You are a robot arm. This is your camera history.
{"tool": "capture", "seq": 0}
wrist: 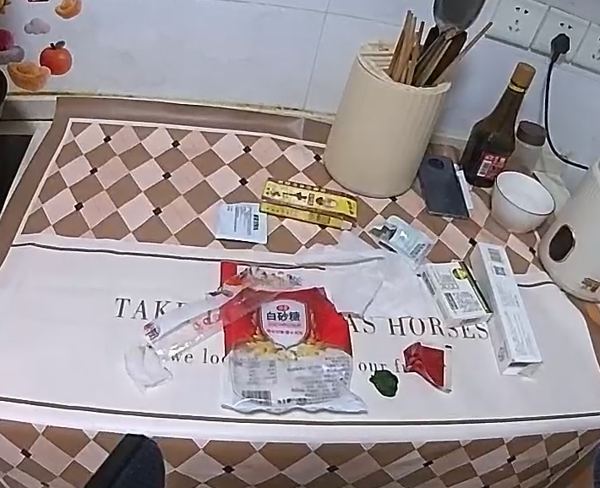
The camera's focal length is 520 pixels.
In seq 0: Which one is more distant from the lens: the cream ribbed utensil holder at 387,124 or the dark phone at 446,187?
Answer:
The dark phone.
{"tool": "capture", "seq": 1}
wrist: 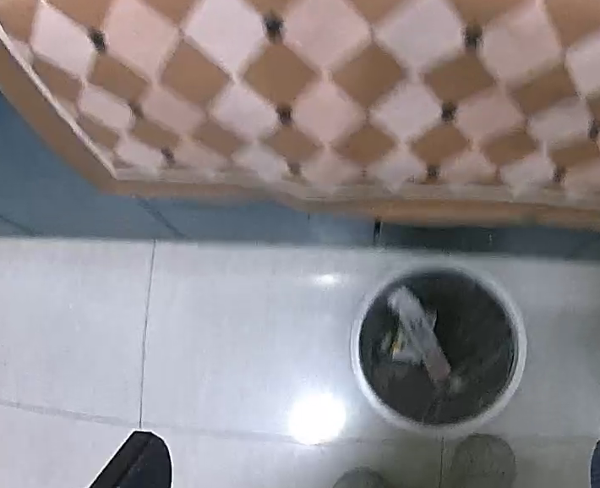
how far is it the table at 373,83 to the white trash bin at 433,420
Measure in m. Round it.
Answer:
Around 0.51 m.
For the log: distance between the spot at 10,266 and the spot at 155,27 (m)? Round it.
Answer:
Around 0.94 m.
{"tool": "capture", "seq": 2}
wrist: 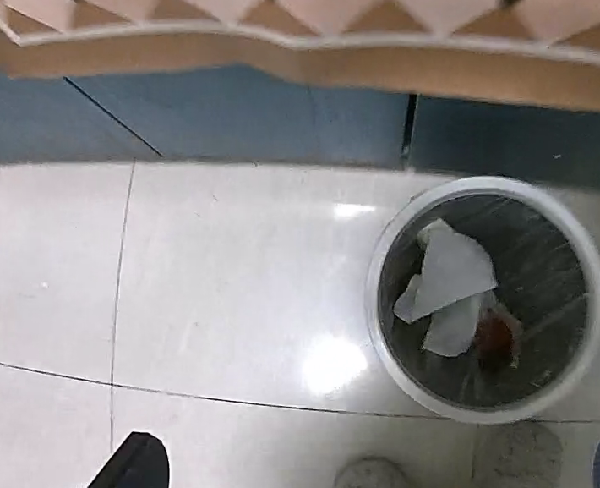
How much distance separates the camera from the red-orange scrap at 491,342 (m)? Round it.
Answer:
Around 0.59 m.
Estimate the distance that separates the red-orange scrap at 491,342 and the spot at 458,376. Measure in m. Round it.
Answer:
Around 0.08 m.
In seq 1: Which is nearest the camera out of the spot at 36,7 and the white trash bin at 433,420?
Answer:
The spot at 36,7.
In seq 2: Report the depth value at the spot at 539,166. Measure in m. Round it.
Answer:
Around 0.59 m.
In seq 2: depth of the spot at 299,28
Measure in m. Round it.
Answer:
Around 0.26 m.
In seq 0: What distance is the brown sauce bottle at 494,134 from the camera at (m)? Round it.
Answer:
Around 0.80 m.
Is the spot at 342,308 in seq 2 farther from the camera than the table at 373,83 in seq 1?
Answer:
Yes.
